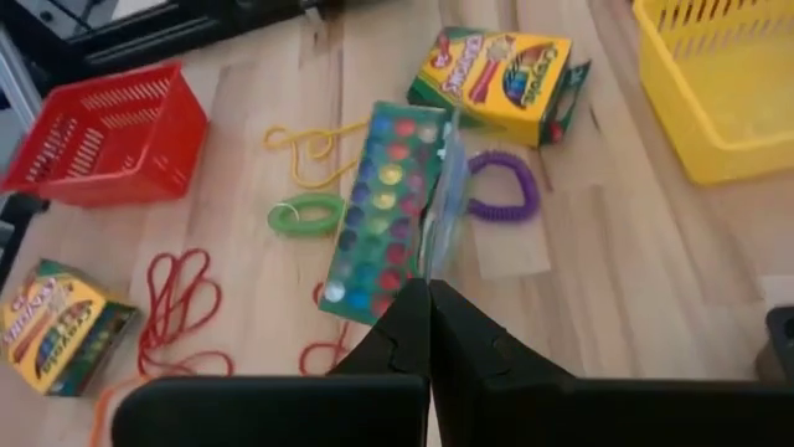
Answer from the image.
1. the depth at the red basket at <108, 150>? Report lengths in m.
0.403
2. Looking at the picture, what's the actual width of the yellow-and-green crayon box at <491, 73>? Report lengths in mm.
99
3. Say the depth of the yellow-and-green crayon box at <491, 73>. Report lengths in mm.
275
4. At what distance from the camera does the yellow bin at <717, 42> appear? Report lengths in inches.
10.0
